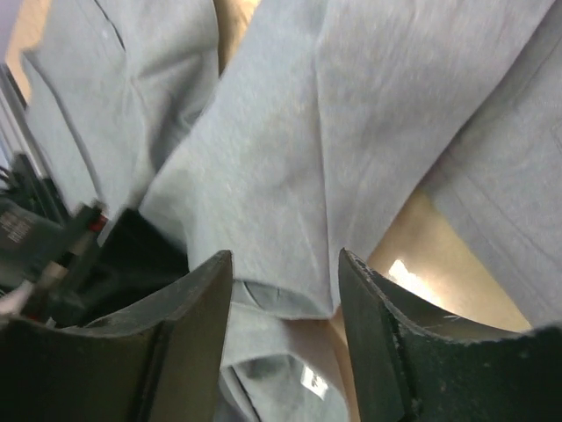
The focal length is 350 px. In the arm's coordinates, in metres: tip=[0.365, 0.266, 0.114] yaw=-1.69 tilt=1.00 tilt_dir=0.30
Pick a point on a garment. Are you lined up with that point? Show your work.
Garment: at (342, 97)
Spot straight below the gripper: (337, 248)
Gap right in the image ≈ 0.008 m
Gap up in the image ≈ 0.081 m
Image right, in the arm's axes = (cos(yaw), sin(yaw)) = (cos(-1.69), sin(-1.69)) = (-0.119, -0.993)
Image up, in the arm's axes = (-sin(yaw), cos(yaw)) = (0.993, -0.119)
Move = gap right · image right + gap up · image up = 0.008 · (-0.119, -0.993) + 0.081 · (0.993, -0.119) = (0.079, -0.018) m
Target = tip + move = (0.365, 0.266) + (0.079, -0.018) = (0.444, 0.248) m
Length of the move = √(0.079² + (-0.018)²) = 0.081 m
Lined up (within 0.02 m)? 0.081 ≥ 0.02, so no
